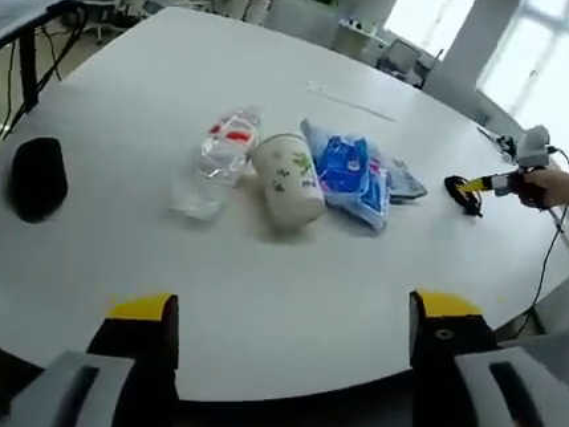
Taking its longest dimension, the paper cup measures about 0.10 m.
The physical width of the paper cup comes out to 0.05 m.
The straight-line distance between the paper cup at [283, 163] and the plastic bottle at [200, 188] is 0.09 m.
